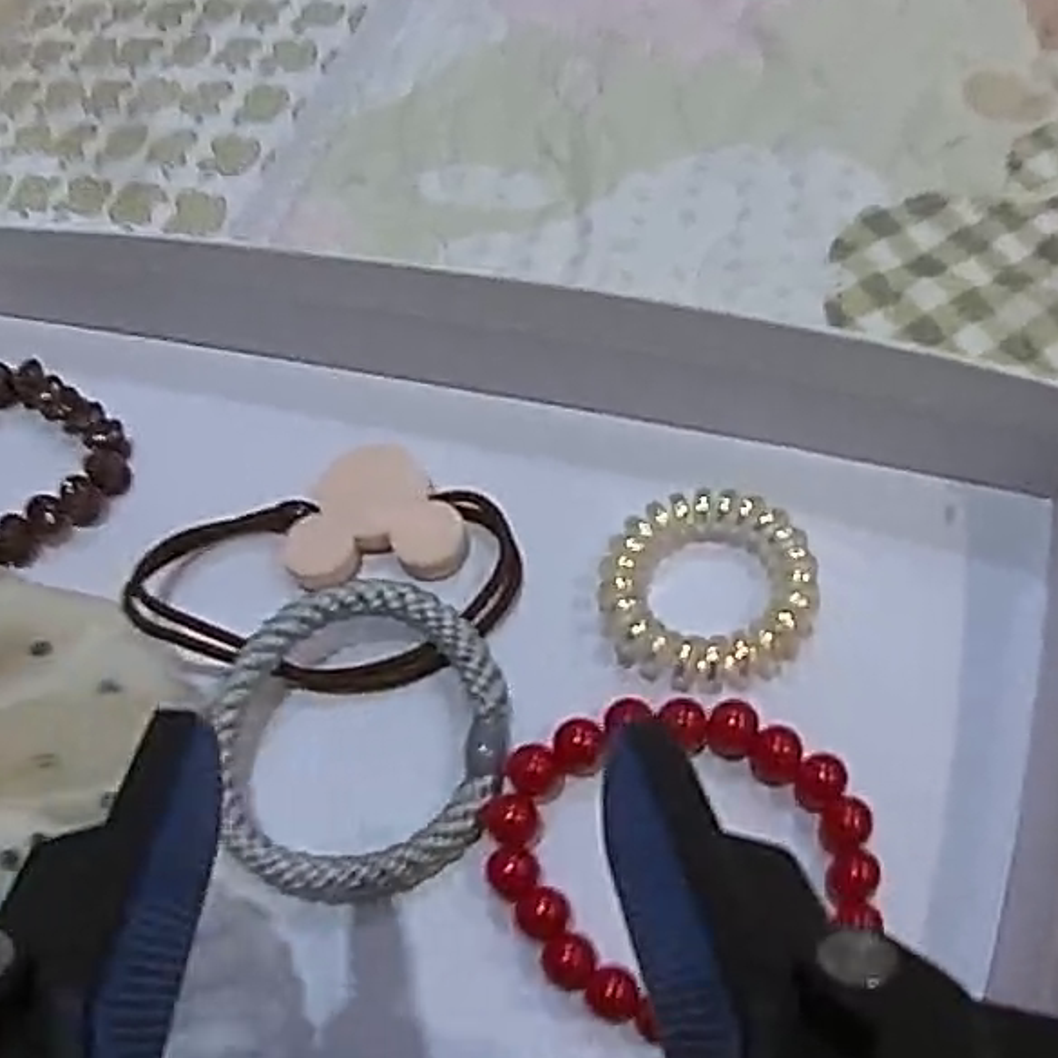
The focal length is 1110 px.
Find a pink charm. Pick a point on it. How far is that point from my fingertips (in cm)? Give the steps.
Where the fingertips would meet: at (407, 764), depth: about 12.9 cm
Pink charm: at (374, 499), depth: about 23.1 cm
Forward = object depth - fingertip depth = 23.1 - 12.9 = 10.2 cm
Right of the fingertips: about -0.6 cm
Down from the fingertips: about -2.8 cm
Total distance = sqrt(forward^2 + right^2 + down^2) = sqrt(10.2^2 + (-0.6)^2 + (-2.8)^2) = 10.6 cm
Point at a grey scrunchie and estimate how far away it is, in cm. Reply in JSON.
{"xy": [243, 694], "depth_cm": 20.4}
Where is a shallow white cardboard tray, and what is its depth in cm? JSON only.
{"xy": [957, 499], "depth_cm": 20.7}
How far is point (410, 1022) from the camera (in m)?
0.173
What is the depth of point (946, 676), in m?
0.186
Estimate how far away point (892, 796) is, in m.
0.176
